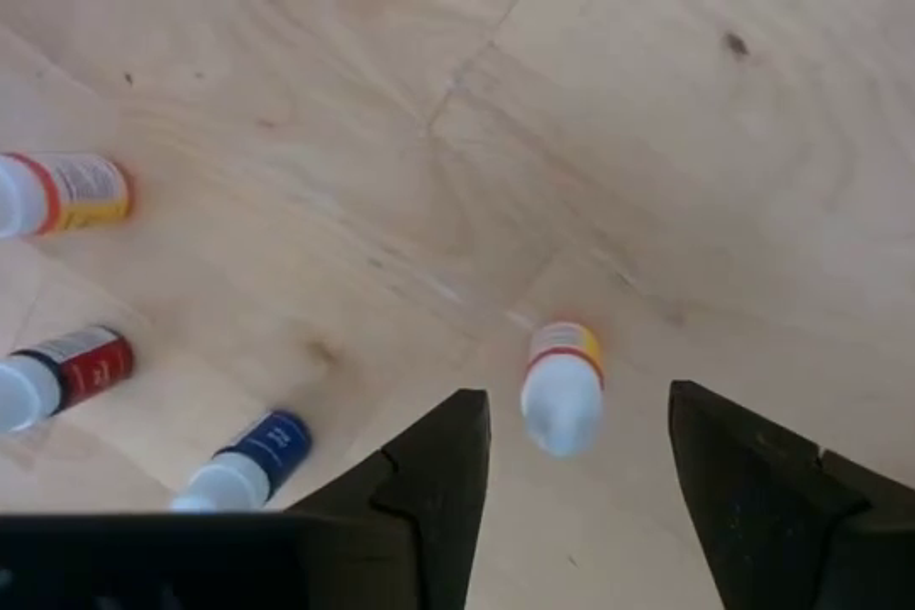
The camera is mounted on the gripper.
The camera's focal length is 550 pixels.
**Hauling the white cap at (x=22, y=392) over to the small white-capped bottle at (x=238, y=482), which side of the white cap at (x=22, y=392) is the trailing side, right or left? Return JSON.**
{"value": "left"}

**Suppose this picture is shown in a mirrored, selfie-style preview. Does the small white-capped bottle at (x=238, y=482) appear on the left or right side of the white cap at (x=22, y=392)? Return JSON.**
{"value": "left"}

